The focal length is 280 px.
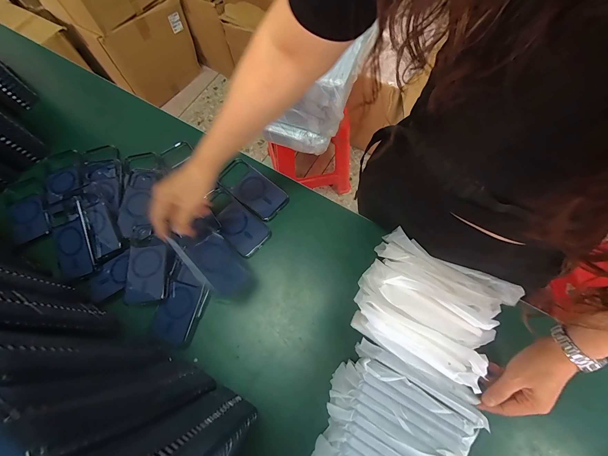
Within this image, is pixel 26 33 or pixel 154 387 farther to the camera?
pixel 26 33

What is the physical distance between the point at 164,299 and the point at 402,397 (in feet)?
1.331

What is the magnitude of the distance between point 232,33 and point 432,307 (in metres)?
1.512

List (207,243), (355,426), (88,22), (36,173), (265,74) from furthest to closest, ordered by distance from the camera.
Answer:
(88,22) > (36,173) > (207,243) > (355,426) > (265,74)

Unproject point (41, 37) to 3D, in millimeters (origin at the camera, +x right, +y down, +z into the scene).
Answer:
(-1263, -918, 1330)

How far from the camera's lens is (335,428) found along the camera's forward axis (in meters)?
0.379

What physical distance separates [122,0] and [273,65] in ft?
4.988

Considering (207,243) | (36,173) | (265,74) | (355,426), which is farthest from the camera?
(36,173)

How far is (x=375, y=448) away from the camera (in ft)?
1.162

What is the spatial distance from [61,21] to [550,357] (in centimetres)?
208.7

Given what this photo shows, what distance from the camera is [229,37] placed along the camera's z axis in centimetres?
134.6

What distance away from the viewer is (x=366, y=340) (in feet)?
1.352

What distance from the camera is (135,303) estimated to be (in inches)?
19.12

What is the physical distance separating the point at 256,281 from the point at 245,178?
8.40 inches

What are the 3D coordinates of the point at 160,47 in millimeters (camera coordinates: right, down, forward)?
(-767, -966, 1473)

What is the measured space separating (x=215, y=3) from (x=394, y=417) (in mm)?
1750

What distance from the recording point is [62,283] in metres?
0.507

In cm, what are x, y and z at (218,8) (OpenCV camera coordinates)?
(-42.0, -107.2, 135.0)

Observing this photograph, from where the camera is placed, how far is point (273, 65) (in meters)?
0.316

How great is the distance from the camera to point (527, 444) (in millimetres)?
412

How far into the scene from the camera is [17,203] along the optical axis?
57.9cm

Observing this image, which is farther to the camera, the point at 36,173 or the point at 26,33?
the point at 26,33

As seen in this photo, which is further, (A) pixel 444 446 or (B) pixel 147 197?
(B) pixel 147 197
